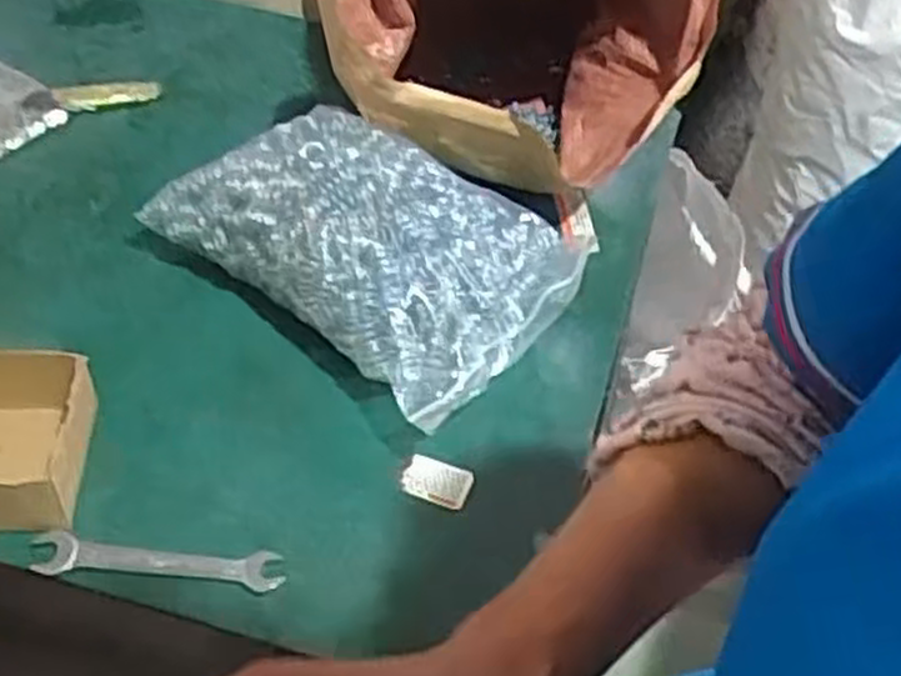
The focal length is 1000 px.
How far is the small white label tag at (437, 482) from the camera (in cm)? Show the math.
Endpoints: (402, 471), (469, 494)
Real size ≈ 4.4 cm
Apparent size = √((469 - 402)² + (494 - 471)²) = 71 px
Distance from the camera = focal length × real size / apparent size = 1000 × 4.4 / 71 = 62.0 cm
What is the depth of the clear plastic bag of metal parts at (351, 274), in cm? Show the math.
Endpoints: (239, 145), (522, 357)
Real size ≈ 24.1 cm
Apparent size = √((522 - 239)² + (357 - 145)²) = 354 px
Distance from the camera = focal length × real size / apparent size = 1000 × 24.1 / 354 = 68.1 cm
